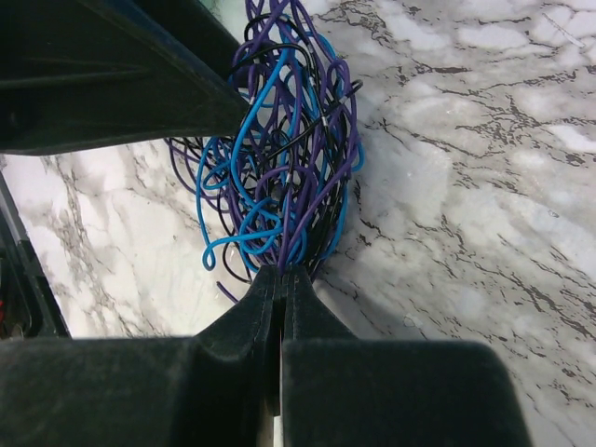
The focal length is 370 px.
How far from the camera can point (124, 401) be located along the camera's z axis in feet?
0.099

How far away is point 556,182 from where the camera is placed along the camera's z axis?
117 mm

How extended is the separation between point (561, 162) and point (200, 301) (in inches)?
7.22

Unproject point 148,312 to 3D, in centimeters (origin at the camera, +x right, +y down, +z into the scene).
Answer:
(-10.1, 5.8, 24.2)

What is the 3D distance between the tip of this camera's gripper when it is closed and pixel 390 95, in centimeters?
8.6

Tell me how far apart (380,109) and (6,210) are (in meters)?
0.456

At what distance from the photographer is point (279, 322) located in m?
0.089

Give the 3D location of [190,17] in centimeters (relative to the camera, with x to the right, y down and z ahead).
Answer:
(-3.8, -7.3, 12.6)

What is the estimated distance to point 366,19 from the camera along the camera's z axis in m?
0.162

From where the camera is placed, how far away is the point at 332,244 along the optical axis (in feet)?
0.491

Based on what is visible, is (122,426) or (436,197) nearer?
(122,426)

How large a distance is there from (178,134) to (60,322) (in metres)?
0.281

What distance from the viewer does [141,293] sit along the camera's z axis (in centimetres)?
24.8

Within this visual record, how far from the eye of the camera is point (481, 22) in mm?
133

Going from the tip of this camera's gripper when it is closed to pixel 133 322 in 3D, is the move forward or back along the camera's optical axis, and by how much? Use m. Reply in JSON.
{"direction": "forward", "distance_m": 0.102}

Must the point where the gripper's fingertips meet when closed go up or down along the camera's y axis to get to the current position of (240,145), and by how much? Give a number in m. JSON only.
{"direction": "up", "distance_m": 0.049}

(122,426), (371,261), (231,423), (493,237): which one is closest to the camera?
(122,426)

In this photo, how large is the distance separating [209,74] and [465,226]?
0.342ft

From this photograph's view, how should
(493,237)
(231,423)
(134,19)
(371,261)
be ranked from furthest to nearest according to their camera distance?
(371,261), (493,237), (134,19), (231,423)

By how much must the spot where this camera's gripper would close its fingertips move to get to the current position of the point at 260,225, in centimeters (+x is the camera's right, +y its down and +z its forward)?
(-1.0, -2.0, 0.1)

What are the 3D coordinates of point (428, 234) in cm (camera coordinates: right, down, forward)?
(4.9, 0.3, 14.0)

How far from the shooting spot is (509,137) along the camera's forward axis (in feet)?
0.412

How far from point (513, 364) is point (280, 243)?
90mm

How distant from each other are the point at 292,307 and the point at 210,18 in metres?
0.108

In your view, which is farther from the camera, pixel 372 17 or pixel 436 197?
pixel 372 17

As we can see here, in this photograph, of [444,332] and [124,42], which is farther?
[444,332]

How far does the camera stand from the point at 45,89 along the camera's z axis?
0.117 metres
